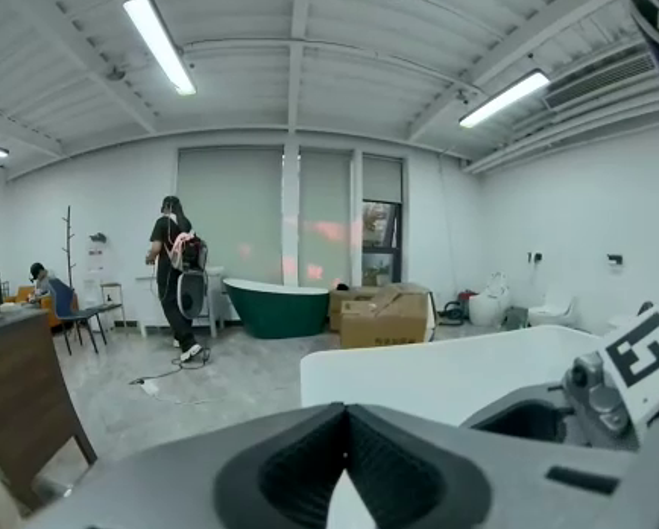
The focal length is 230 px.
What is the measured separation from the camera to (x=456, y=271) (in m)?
3.633

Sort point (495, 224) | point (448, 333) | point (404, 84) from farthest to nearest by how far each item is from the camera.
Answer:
point (495, 224), point (448, 333), point (404, 84)

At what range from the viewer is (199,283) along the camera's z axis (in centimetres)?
217.2

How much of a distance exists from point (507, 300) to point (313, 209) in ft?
10.604

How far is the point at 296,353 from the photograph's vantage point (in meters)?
2.170

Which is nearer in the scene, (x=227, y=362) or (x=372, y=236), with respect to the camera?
(x=227, y=362)

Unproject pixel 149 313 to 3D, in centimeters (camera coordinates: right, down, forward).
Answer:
(-223.4, 55.3, 241.9)

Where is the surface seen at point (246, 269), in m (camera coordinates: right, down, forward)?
(-1.185, 0.064, 3.214)

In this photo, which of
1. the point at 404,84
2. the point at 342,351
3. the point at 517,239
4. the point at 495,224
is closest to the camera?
the point at 342,351

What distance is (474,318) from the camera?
2947mm

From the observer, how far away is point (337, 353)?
784 mm

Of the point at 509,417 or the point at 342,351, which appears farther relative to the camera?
the point at 342,351

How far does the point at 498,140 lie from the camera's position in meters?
3.039

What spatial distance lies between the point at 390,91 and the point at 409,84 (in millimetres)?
248

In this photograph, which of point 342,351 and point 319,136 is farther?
point 319,136

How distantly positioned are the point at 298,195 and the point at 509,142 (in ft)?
11.295

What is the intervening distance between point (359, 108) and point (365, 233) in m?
1.806

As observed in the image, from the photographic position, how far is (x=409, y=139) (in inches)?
124.59

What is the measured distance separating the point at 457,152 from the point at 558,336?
3548 mm

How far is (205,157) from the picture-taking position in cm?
309.0

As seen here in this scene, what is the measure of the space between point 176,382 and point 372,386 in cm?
165.6

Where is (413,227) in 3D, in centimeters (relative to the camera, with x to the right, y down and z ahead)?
(133.4, -61.4, 351.2)

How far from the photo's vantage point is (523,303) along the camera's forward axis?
2.831 meters
